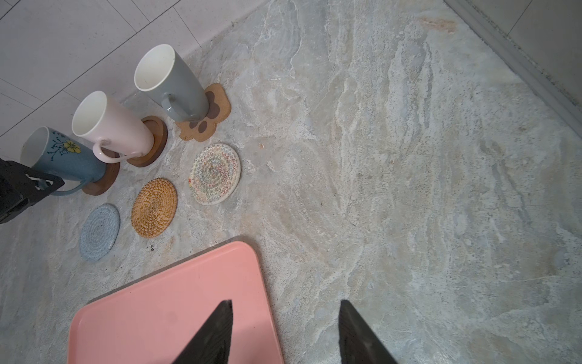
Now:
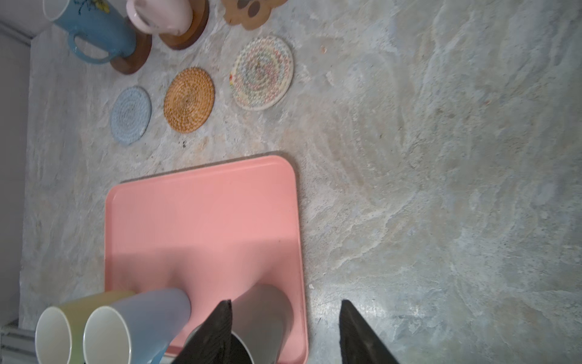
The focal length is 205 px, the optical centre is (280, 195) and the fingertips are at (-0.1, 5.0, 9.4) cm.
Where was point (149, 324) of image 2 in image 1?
out of view
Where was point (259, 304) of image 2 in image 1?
out of view
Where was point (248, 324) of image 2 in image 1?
out of view
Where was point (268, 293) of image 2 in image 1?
out of view
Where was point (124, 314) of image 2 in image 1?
out of view
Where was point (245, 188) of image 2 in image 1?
[214, 278]
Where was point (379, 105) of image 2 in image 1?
[314, 179]
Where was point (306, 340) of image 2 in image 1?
out of view
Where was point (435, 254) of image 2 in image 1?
[398, 302]
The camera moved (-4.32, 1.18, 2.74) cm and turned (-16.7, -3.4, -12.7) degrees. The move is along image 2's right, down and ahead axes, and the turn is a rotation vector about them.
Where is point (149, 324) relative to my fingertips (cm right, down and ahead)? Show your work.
Match in image 1: out of view, so can't triangulate
Estimated depth ~ 25.6 cm
Right of the camera ~ -16.3 cm
Down from the camera ~ 15.0 cm
From the fingertips = (right, down, depth) - fingertips = (-16.3, 15.0, 25.6) - (-0.1, 5.0, 9.4) = (-16.2, 10.0, 16.2) cm
Between the fingers? no
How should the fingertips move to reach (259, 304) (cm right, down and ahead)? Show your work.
Match in image 1: out of view, so can't triangulate
Estimated depth ~ 22.9 cm
Right of the camera ~ -2.3 cm
Down from the camera ~ 11.3 cm
From the fingertips = (right, down, depth) - fingertips = (-2.3, 11.3, 22.9) - (-0.1, 5.0, 9.4) = (-2.2, 6.3, 13.5) cm
Between the fingers? no
